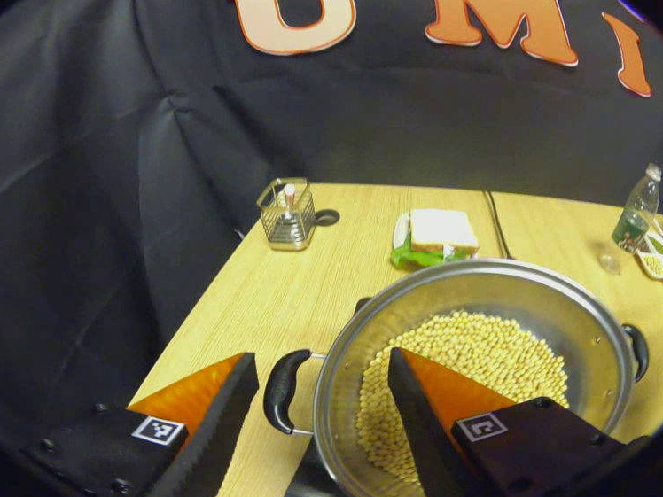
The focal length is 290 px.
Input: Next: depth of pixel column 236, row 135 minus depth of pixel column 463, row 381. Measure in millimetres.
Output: 505
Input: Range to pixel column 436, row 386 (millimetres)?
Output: 107
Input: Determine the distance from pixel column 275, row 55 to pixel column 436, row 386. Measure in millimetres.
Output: 611
